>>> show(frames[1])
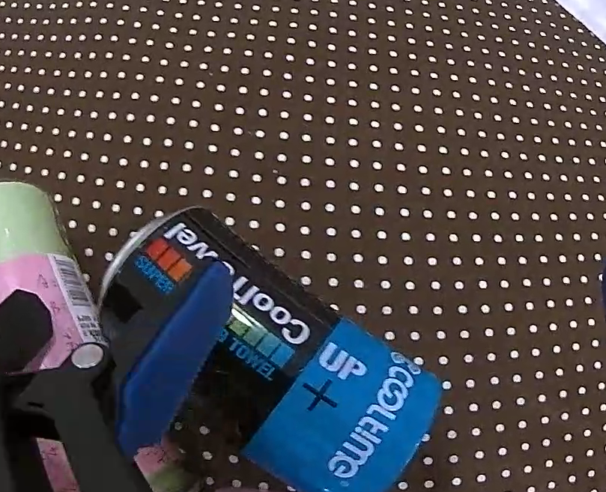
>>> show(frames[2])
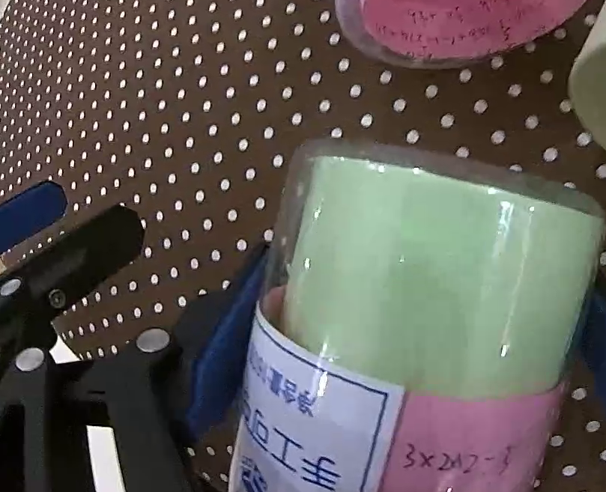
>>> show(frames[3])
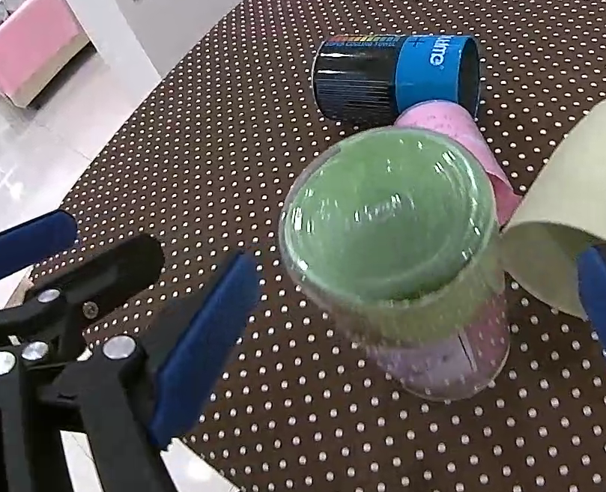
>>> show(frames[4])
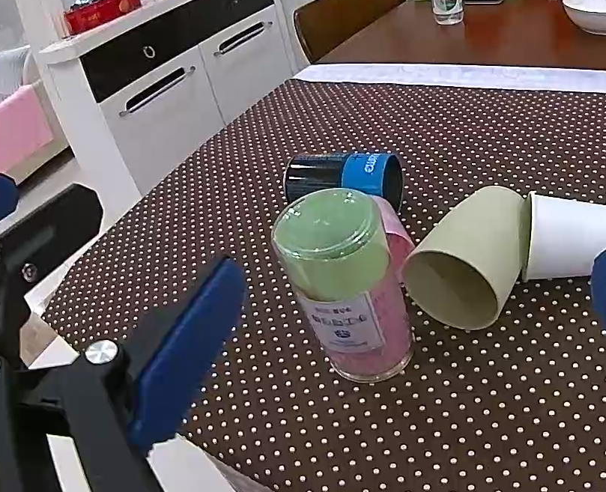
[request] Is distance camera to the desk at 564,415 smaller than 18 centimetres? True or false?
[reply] false
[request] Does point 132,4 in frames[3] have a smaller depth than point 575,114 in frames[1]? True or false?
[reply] false
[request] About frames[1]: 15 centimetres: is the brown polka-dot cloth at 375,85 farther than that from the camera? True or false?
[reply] true
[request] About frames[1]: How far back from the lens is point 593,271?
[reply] 21.0 centimetres
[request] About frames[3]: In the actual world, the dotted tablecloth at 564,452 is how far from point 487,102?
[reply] 24.6 centimetres
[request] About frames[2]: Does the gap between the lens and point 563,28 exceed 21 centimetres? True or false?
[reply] false
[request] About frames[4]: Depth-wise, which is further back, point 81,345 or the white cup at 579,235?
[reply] point 81,345
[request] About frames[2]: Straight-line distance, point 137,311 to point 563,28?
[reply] 18.9 centimetres
